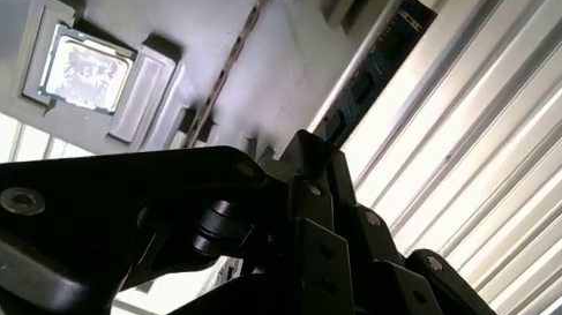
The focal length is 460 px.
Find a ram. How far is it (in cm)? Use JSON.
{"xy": [376, 61], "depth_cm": 13.9}
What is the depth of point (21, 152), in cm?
24.9
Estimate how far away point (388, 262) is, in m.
0.10
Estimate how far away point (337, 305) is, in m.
0.08
